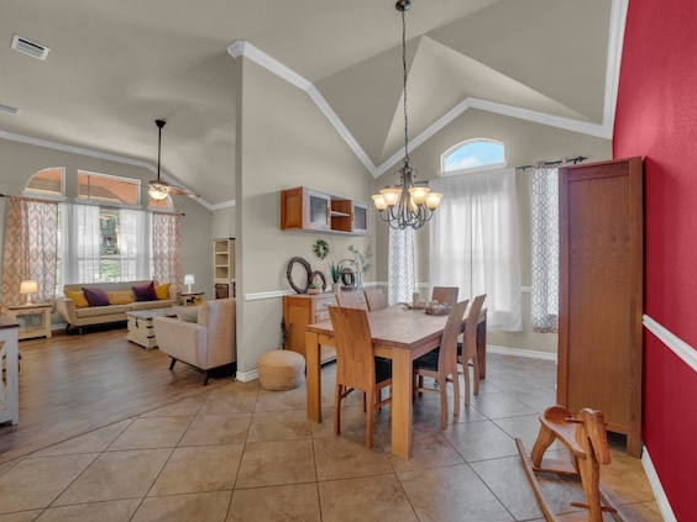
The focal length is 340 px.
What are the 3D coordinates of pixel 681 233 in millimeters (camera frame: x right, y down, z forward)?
(1487, -122, 1523)

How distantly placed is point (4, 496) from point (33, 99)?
4.85 meters

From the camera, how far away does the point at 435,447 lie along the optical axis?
2335 mm

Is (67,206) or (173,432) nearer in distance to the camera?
(173,432)

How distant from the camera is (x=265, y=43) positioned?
137 inches

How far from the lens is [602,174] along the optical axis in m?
2.31

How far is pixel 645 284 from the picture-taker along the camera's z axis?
6.93ft

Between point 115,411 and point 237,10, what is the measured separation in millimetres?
3650

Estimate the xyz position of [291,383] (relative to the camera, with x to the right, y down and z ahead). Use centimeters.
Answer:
(-58, 122, 336)

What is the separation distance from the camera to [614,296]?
228 cm

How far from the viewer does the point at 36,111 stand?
4.75 meters

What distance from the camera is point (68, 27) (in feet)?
10.1

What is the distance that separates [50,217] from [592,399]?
8.11 m

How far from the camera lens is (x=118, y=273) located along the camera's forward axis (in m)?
6.97

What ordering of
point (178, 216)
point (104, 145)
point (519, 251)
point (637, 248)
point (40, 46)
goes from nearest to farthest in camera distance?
point (637, 248) < point (40, 46) < point (519, 251) < point (104, 145) < point (178, 216)

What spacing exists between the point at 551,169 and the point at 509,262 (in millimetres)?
1257

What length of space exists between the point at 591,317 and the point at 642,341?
296 millimetres

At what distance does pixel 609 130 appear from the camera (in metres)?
3.92

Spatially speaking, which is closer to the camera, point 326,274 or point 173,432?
point 173,432

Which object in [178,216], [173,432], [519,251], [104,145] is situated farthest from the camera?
[178,216]

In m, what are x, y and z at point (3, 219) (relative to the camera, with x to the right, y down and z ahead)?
(-5.71, -0.69, 5.50)

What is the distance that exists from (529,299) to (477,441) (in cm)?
270

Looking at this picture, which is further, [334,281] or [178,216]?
[178,216]
